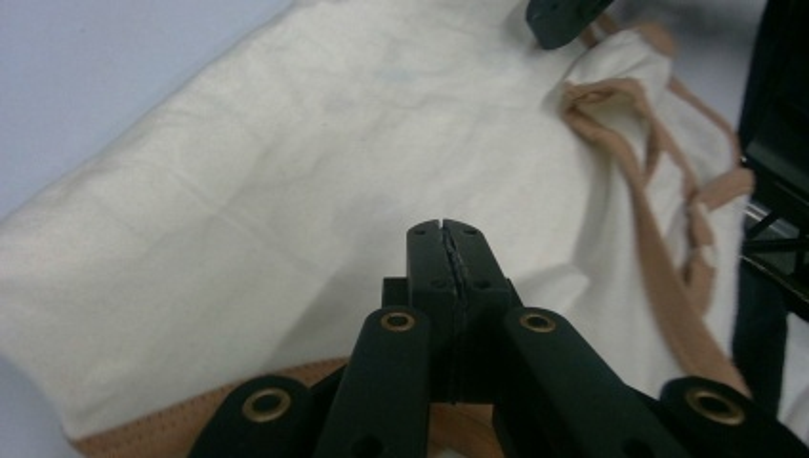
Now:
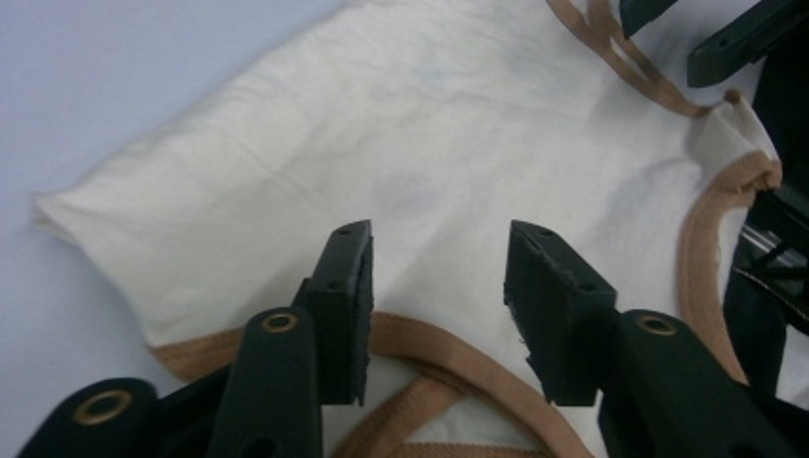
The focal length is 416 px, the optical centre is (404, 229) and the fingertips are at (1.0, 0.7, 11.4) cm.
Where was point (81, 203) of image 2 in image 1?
out of view
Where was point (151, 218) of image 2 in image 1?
[69, 279]
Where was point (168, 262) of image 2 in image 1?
[92, 330]
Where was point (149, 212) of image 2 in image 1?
[66, 272]
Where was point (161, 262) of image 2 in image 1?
[82, 331]
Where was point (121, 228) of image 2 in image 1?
[28, 299]
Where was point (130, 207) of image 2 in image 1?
[42, 268]
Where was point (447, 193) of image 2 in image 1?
[418, 215]
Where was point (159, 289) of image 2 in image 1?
[78, 369]
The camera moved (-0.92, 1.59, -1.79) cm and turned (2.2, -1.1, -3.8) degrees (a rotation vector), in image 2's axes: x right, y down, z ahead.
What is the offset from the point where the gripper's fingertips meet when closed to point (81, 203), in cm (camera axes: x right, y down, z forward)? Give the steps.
Match in image 1: out of view, so can't triangulate
Depth by eye ≈ 11.7 cm
Right of the camera = (x - centre x) × depth / focal length = (81 - 404) × 11.7 / 416 = -9.1 cm
Down from the camera = (y - centre y) × depth / focal length = (203 - 229) × 11.7 / 416 = -0.7 cm
From the fingertips = (right, down, depth) - fingertips = (-9.1, -0.7, 11.7) - (1.0, 0.7, 11.4) = (-10.1, -1.4, 0.3) cm
Between the fingers? no
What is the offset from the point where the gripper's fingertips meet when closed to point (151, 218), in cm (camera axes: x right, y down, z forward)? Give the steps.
Match in image 1: (69, 279)
Lens distortion: small
Without the rotation = (69, 279) rotated by (-2.2, 1.1, 3.8) degrees = (78, 273)
Parallax in x = 78 - 151 = -73 px
Pixels from centre = 78 - 404 = -326 px
Depth = (focal length × move right - pixels from centre × move ahead) / parallax = (416 × (-0.92) - (-326) × (-1.79)) / (-73) = (-382.72 - 583.54) / (-73) = -966.26 / (-73) = 13.2 cm
Right of the camera = (x - centre x) × depth / focal length = (151 - 404) × 13.2 / 416 = -8.0 cm
Down from the camera = (y - centre y) × depth / focal length = (218 - 229) × 13.2 / 416 = -0.3 cm
From the fingertips = (right, down, depth) - fingertips = (-8.0, -0.3, 13.2) - (1.0, 0.7, 11.4) = (-9.0, -1.0, 1.8) cm
Between the fingers? no
